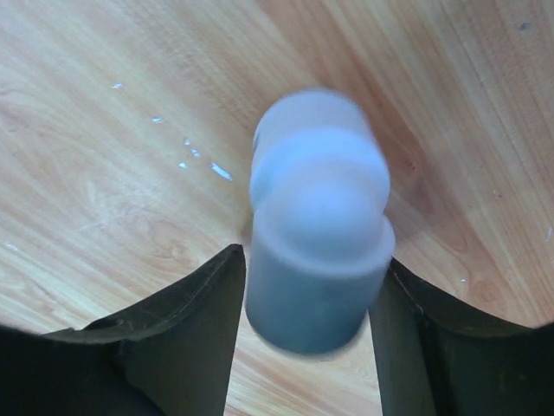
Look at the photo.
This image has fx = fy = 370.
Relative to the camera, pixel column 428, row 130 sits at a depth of 11.5 centimeters.
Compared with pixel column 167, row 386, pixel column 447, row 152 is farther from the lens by 4.8 centimeters.
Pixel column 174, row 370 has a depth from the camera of 7.6 centimeters.
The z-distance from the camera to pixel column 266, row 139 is 10.7 centimeters.
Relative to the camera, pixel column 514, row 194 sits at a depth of 12.8 centimeters.
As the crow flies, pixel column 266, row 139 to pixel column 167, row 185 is 5.1 centimeters.
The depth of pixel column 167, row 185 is 14.0 centimeters.
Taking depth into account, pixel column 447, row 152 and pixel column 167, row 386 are 10.5 centimeters apart.
